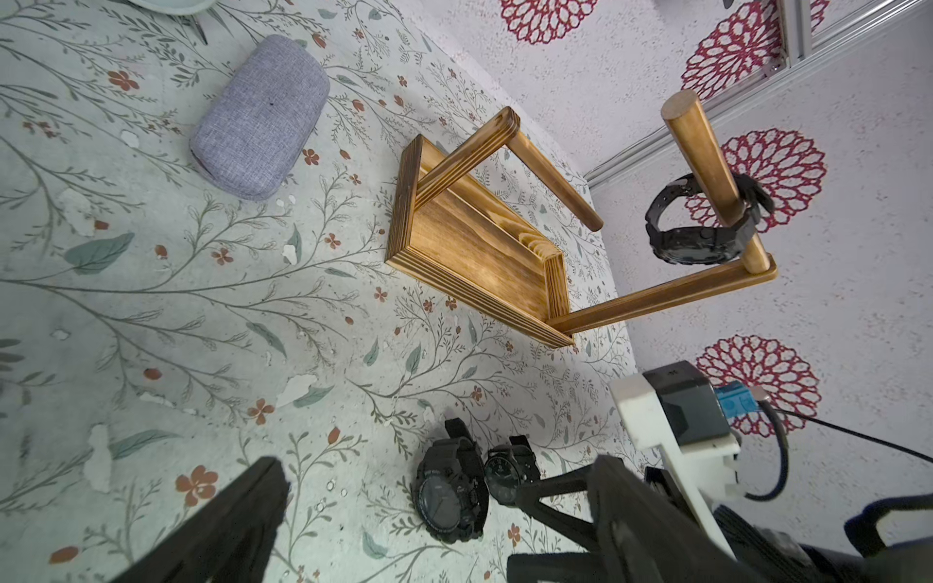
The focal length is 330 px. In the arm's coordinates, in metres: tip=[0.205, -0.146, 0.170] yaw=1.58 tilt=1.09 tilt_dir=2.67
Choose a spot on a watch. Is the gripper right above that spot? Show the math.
Watch: at (448, 488)
Spot straight below the gripper: (274, 461)
Offset right in the picture ≈ 0.131 m
Offset up in the picture ≈ -0.020 m
Picture right, in the arm's axes = (cos(yaw), sin(yaw)) = (cos(1.58), sin(1.58)) = (-0.009, 1.000)
Picture up, in the arm's axes = (-sin(yaw), cos(yaw)) = (-1.000, -0.009)
Move = offset right * picture right + offset up * picture up = 0.131 * (-0.009, 1.000) + (-0.020) * (-1.000, -0.009) = (0.019, 0.131) m
New position = tip + move = (0.205, -0.146) + (0.019, 0.131) = (0.224, -0.015) m
Length of the move = sqrt(0.019^2 + 0.131^2) = 0.132 m
Lined up (within 0.02 m)? 0.132 >= 0.02, so no
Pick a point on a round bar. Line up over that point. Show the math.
Round bar: at (682, 110)
Spot straight below the gripper: (274, 461)
Offset right in the picture ≈ 0.126 m
Offset up in the picture ≈ 0.179 m
Picture right, in the arm's axes = (cos(yaw), sin(yaw)) = (cos(1.58), sin(1.58)) = (-0.009, 1.000)
Picture up, in the arm's axes = (-sin(yaw), cos(yaw)) = (-1.000, -0.009)
Move = offset right * picture right + offset up * picture up = 0.126 * (-0.009, 1.000) + 0.179 * (-1.000, -0.009) = (-0.180, 0.124) m
New position = tip + move = (0.205, -0.146) + (-0.180, 0.124) = (0.025, -0.022) m
Length of the move = sqrt((-0.180)^2 + 0.124^2) = 0.219 m
Already lined up (within 0.02 m)? 0.219 >= 0.02, so no
